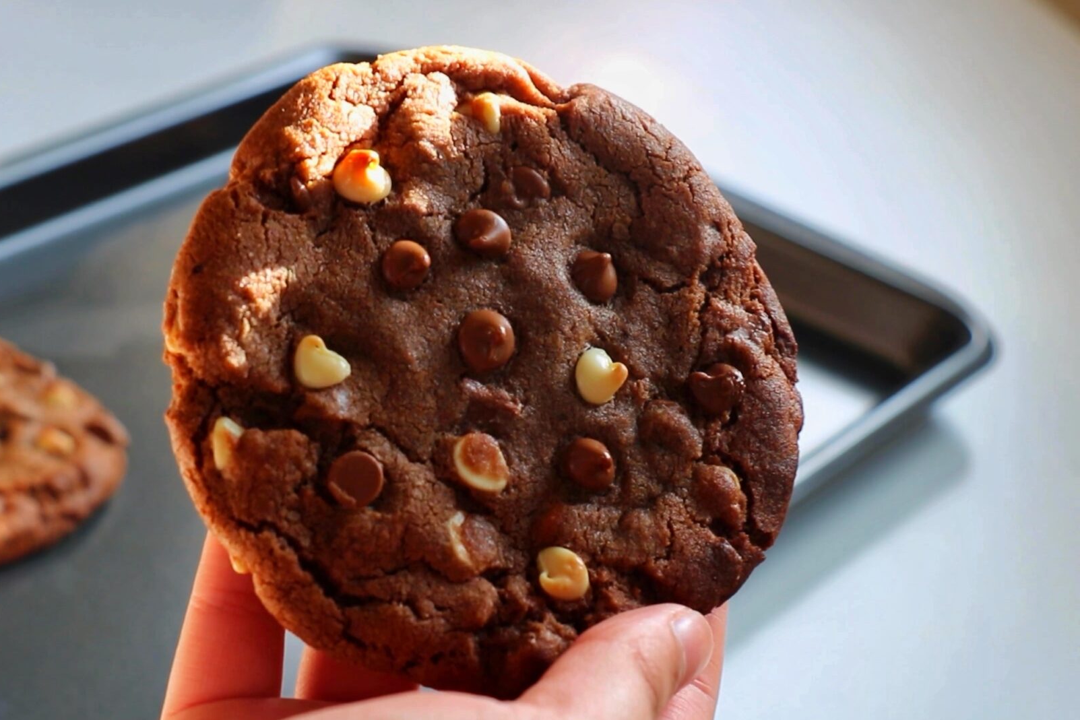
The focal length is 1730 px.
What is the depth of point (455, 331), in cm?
26.8
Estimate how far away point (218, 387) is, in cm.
26.0
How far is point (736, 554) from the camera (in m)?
0.28
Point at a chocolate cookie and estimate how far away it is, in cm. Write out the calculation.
Position in the image: (475, 368)
Edge pixels: (237, 161), (734, 591)
Size in the image = sqrt((734 - 237)^2 + (591 - 161)^2) = 657 px
Real size: about 10.2 cm
Distance from the camera = focal length * real size / size in the image = 1730 * 10.2 / 657 = 26.9 cm
